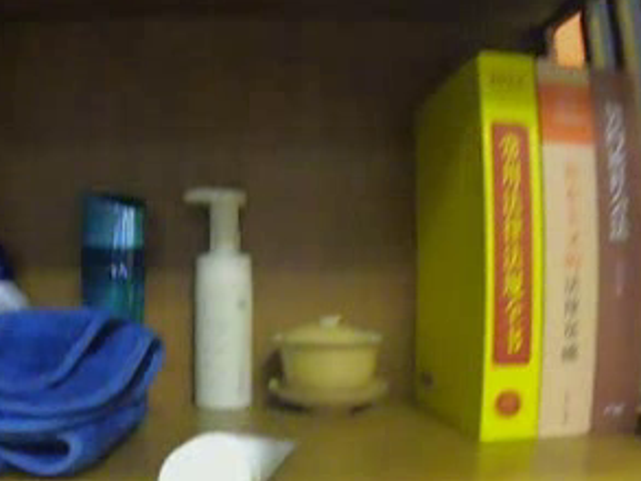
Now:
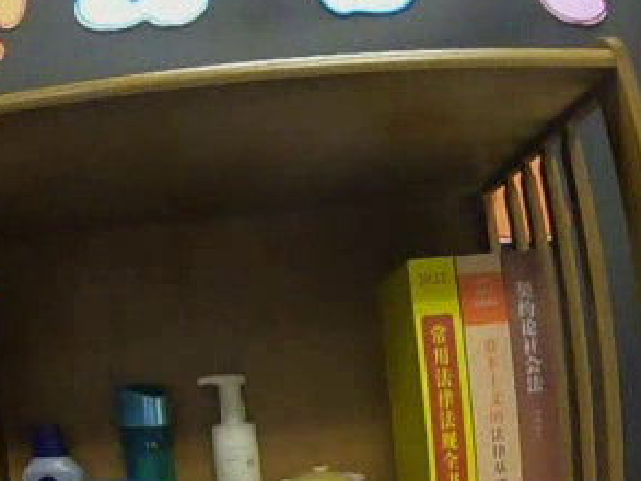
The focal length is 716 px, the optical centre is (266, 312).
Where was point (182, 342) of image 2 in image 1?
[174, 154]
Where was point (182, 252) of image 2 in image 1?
[183, 55]
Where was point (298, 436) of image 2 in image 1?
[303, 280]
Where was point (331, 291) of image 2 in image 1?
[358, 116]
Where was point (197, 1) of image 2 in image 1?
out of view
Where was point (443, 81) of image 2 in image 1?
out of view
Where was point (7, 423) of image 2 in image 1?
out of view
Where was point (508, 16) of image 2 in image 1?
out of view
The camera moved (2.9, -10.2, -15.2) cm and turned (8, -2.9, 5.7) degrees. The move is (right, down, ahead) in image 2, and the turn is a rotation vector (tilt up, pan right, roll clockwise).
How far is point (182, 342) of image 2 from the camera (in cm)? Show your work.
Same point in image 1: (174, 154)
Lens distortion: too large to triangulate
Depth ≈ 82.3 cm
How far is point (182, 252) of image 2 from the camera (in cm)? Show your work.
Same point in image 1: (183, 55)
Lens distortion: too large to triangulate
Depth ≈ 83.4 cm
